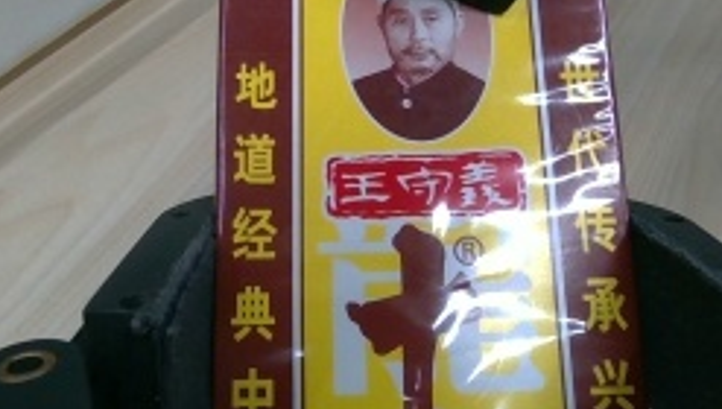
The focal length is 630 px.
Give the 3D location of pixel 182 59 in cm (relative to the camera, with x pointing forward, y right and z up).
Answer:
(23.2, -6.6, 5.3)

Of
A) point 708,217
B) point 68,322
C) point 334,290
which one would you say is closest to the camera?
point 334,290

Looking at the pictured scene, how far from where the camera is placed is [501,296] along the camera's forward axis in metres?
0.07

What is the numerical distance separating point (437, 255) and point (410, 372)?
14 millimetres

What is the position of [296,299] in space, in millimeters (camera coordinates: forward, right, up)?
(74, -7, -11)

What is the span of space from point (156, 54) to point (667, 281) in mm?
206

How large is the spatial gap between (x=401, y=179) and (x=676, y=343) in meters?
0.04

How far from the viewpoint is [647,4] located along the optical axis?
25.5cm

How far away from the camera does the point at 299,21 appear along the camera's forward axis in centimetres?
8.4

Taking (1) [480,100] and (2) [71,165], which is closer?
(1) [480,100]

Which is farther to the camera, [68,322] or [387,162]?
[68,322]

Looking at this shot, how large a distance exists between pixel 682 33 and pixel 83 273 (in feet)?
0.76

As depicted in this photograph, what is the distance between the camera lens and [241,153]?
0.259 ft

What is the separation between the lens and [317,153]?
0.260ft

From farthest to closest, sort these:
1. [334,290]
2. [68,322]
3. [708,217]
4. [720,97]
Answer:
[720,97]
[708,217]
[68,322]
[334,290]

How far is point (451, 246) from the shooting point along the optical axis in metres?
0.08

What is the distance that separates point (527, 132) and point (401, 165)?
0.02 metres

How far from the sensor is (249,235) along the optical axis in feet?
0.25

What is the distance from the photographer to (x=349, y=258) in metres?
0.08

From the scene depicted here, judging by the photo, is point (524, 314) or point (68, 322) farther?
point (68, 322)

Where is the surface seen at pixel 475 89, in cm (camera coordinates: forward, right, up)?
(8.2, 1.5, 1.5)

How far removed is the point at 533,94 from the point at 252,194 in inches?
1.51

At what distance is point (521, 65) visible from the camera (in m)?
0.08
